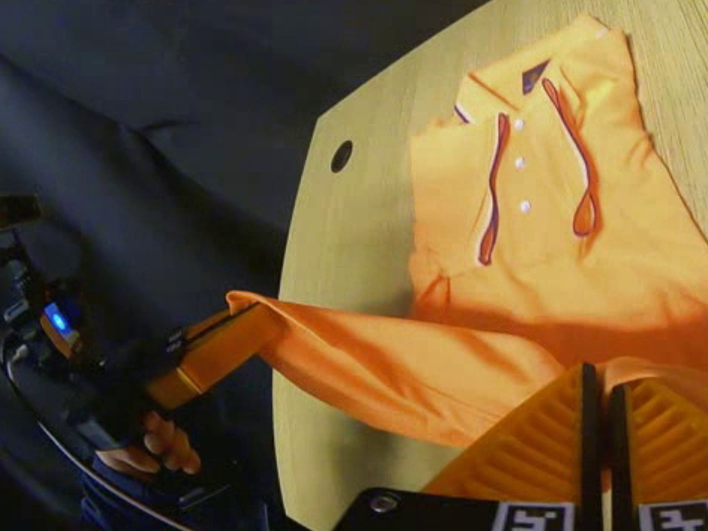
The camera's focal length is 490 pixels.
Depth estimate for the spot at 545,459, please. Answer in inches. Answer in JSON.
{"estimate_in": 3.8}

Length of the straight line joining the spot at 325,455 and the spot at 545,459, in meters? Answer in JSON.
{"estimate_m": 0.430}

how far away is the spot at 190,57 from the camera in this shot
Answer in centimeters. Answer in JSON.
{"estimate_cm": 70.4}

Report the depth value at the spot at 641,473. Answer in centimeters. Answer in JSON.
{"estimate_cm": 8.2}

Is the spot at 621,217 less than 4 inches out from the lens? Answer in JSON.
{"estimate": false}

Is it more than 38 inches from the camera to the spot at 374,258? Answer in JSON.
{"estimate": false}

